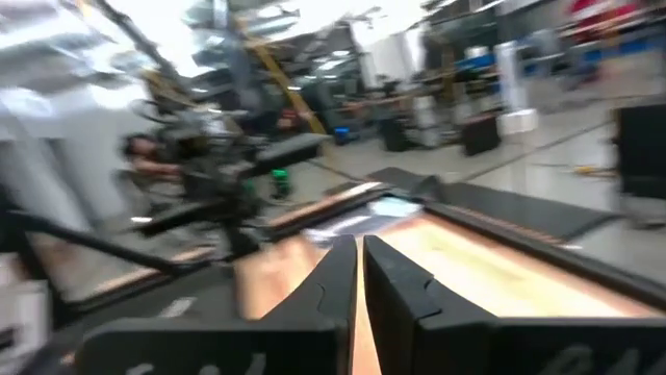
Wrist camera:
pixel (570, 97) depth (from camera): 4.84 m.
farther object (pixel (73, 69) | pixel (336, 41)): Pixel (336, 41).
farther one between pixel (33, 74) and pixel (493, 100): Pixel (493, 100).
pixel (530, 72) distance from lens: 5.10 m.
